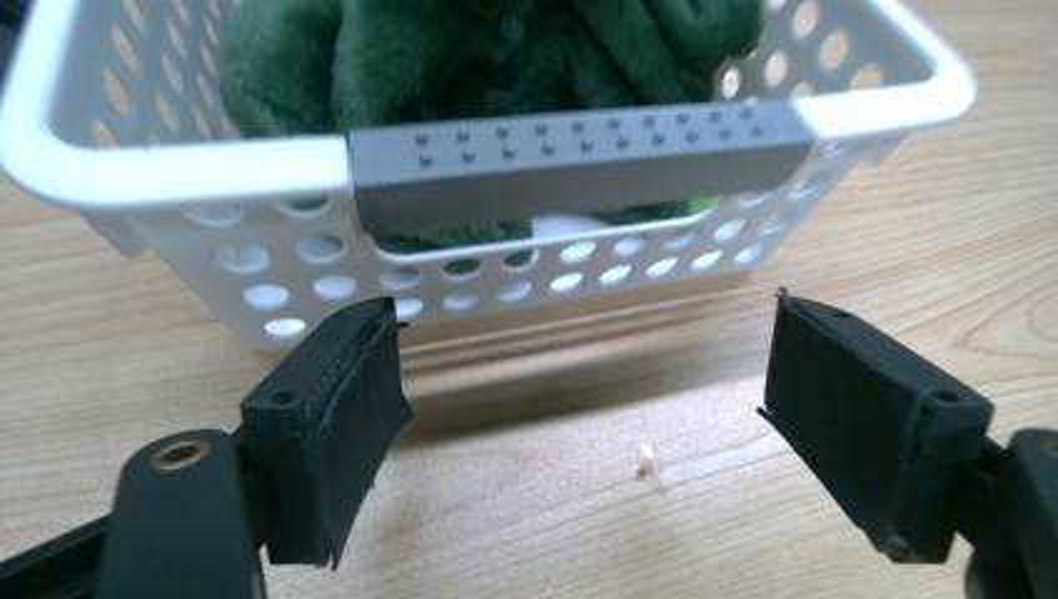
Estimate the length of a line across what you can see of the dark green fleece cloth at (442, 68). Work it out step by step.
Actual size ≈ 13.0 cm
Opposite edges: (223, 68), (717, 68)
Size in the image = 717 − 223 = 494 px
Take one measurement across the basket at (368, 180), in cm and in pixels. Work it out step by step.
Actual size ≈ 15.6 cm
Opposite edges: (11, 174), (844, 174)
Size in the image = 844 − 11 = 833 px
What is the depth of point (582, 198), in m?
0.094
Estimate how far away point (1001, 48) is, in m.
0.272
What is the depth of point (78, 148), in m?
0.079
